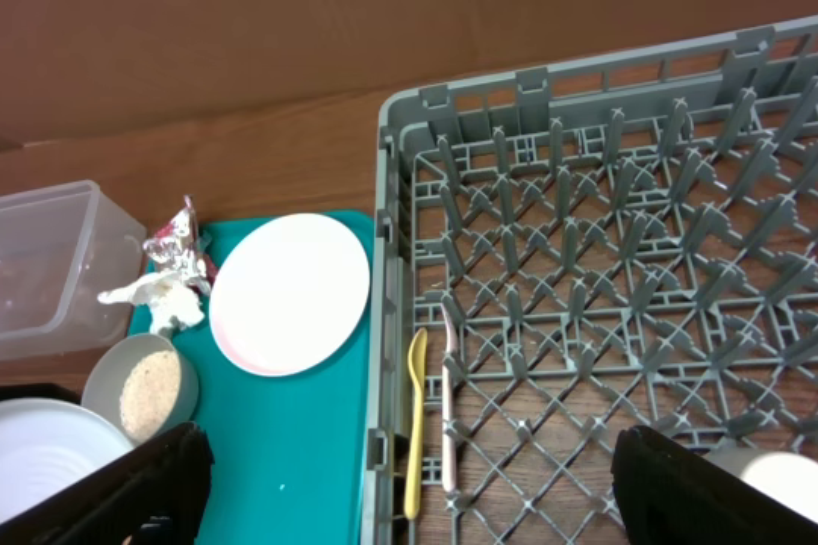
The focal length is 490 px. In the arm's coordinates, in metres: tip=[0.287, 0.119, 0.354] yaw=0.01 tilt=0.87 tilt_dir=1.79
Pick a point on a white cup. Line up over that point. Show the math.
White cup: at (797, 492)
Spot straight below the gripper: (512, 478)
Gap right in the picture: about 0.162 m
Gap up in the picture: about -0.009 m
Picture right, in the arm's axes = (cos(yaw), sin(yaw)) = (cos(0.01), sin(0.01)) = (1.000, 0.010)
Picture up, in the arm's axes = (-sin(yaw), cos(yaw)) = (-0.010, 1.000)
Move = gap right * picture right + gap up * picture up = 0.162 * (1.000, 0.010) + (-0.009) * (-0.010, 1.000) = (0.162, -0.007) m
Goal = tip + move = (0.287, 0.119) + (0.162, -0.007) = (0.449, 0.112) m
Distance to move = sqrt(0.162^2 + (-0.007)^2) = 0.162 m
Already lined up (within 0.02 m)? 0.162 >= 0.02, so no
